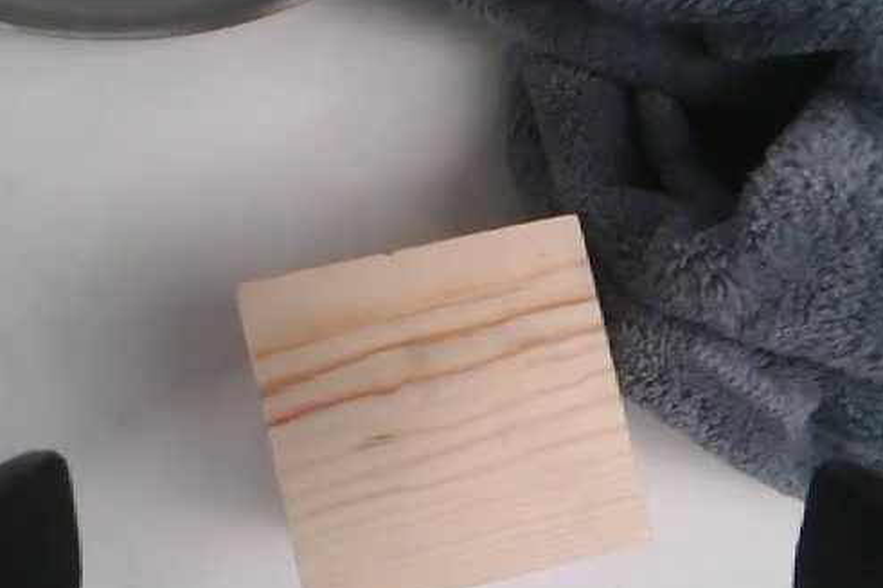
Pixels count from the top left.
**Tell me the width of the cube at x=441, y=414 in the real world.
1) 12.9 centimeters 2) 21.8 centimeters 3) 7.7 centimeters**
3)

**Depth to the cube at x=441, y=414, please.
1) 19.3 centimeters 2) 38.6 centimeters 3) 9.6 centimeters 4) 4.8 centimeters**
1)

